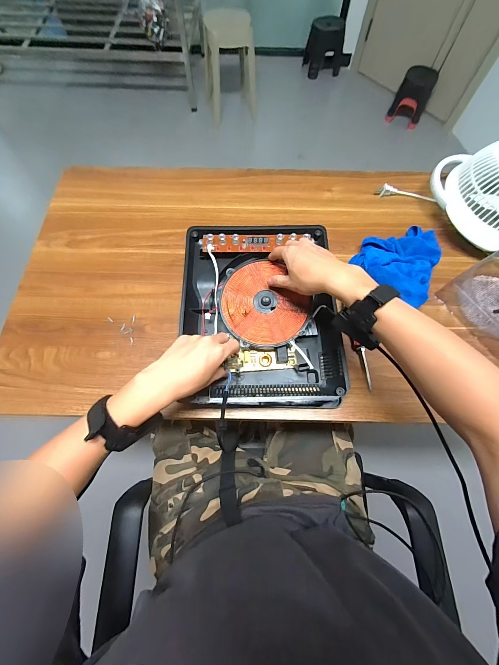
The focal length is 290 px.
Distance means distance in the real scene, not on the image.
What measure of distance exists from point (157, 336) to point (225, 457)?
30.3 centimetres

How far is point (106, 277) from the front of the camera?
58.6 centimetres

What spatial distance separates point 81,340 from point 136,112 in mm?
2238

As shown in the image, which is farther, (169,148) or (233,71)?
(169,148)

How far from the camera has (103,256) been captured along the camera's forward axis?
607 millimetres

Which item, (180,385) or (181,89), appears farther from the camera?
(181,89)

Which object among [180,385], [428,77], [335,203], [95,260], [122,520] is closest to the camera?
[180,385]

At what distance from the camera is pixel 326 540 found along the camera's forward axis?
0.37 metres

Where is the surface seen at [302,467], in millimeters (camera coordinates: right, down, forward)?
(112, 284, 607)

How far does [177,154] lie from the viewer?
2.13 meters

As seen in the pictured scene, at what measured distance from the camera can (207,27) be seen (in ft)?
5.24

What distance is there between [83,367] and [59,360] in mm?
50

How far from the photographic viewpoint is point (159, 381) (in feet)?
1.18

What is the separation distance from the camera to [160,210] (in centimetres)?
66.6

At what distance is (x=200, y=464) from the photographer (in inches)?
24.04

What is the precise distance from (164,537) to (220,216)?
0.67 metres

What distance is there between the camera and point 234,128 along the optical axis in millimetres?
1993

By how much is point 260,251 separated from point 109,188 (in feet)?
1.37

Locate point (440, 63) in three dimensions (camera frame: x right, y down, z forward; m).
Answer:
(1.309, -1.840, 1.971)

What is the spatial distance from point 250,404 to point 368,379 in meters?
0.21

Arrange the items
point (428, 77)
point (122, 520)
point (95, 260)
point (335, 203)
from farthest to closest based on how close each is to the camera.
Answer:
point (428, 77) > point (335, 203) > point (95, 260) > point (122, 520)

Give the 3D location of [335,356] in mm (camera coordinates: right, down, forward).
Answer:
(149, 41, 500)

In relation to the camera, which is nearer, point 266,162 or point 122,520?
point 122,520
